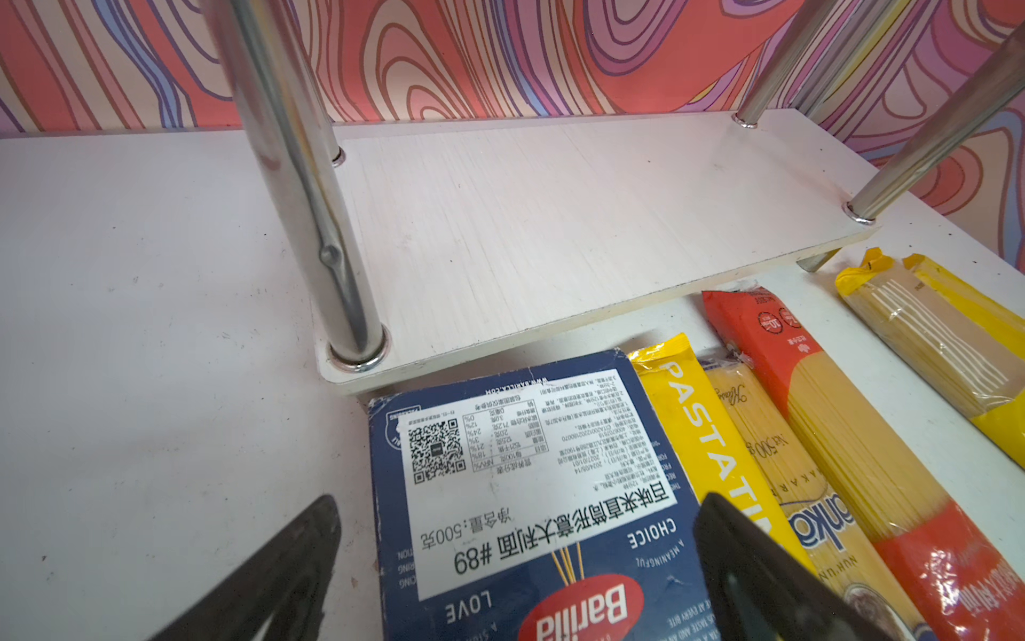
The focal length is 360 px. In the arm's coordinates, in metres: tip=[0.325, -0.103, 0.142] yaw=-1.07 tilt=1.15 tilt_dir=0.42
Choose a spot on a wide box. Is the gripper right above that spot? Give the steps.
Wide box: at (527, 500)
Going straight down, the gripper lands at: (490, 551)
Offset right in the picture: about 0.015 m
Offset up in the picture: about 0.018 m
Picture right, in the arm's axes = (cos(yaw), sin(yaw)) = (cos(-1.07), sin(-1.07)) = (0.480, -0.877)
Picture up, in the arm's axes = (-sin(yaw), cos(yaw)) = (0.877, 0.480)
Move = offset right * picture right + offset up * picture up = 0.015 * (0.480, -0.877) + 0.018 * (0.877, 0.480) = (0.023, -0.005) m
Goal = tip + move = (0.325, -0.103) + (0.023, -0.005) = (0.348, -0.108) m
Length of the move = sqrt(0.023^2 + (-0.005)^2) = 0.024 m
Lined up (within 0.02 m)? 0.024 >= 0.02, so no
